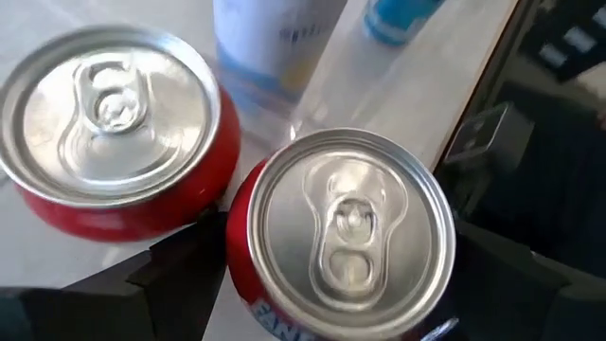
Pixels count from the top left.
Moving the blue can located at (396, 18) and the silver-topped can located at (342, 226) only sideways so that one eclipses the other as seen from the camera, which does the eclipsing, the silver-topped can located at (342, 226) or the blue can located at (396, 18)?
The silver-topped can.
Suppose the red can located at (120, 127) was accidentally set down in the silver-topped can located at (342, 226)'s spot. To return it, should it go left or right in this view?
Left.
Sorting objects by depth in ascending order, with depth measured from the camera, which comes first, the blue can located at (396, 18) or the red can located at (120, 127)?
The red can.
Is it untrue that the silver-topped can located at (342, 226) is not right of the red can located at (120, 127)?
Yes.
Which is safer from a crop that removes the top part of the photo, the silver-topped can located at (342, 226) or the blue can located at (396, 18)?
The silver-topped can.
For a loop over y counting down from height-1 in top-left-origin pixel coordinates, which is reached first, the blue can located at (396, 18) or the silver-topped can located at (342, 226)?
The silver-topped can.
